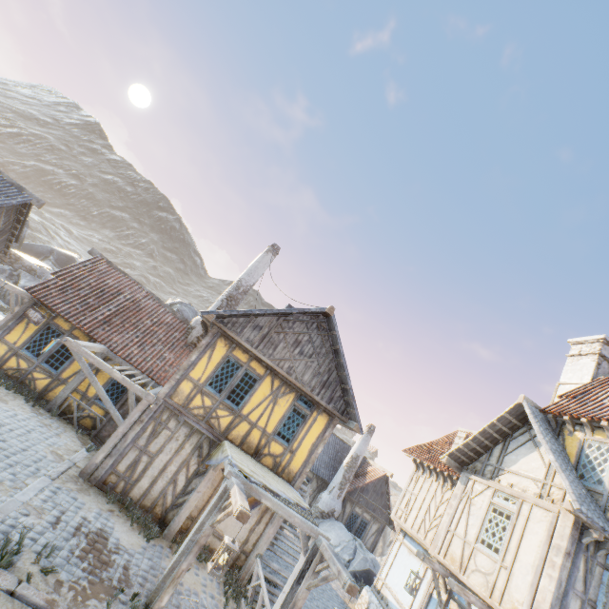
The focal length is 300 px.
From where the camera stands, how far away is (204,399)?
10.4m

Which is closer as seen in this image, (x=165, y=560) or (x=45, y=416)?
(x=165, y=560)

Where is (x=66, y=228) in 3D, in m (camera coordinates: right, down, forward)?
(-51.42, -16.32, 65.69)

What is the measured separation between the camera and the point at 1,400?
9.99 meters

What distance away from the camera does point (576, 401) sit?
10469 millimetres

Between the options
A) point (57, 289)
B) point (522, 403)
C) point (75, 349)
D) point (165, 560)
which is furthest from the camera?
point (57, 289)

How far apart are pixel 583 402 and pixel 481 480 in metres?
4.35

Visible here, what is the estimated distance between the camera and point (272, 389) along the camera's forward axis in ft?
36.6

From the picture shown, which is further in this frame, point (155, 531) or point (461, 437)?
point (461, 437)

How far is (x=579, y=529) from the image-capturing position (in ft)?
25.5

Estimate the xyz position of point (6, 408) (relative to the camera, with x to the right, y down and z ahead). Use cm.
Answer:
(-953, 333, 973)

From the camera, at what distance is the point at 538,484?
9.24 metres

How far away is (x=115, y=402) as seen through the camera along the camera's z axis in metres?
12.3

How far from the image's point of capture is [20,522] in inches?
250

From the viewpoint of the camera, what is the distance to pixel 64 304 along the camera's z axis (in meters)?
12.2

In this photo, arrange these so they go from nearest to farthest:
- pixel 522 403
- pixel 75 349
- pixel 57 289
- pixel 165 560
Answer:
pixel 165 560
pixel 75 349
pixel 522 403
pixel 57 289

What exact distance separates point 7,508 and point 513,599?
39.9 feet

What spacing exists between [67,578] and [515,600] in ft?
34.1

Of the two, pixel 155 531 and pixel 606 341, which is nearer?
pixel 155 531

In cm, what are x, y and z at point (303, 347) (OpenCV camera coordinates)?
(-5, 164, 1153)

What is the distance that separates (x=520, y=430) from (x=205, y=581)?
11.3 metres

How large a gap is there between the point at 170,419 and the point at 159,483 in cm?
194

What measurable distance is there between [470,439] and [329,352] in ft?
20.3
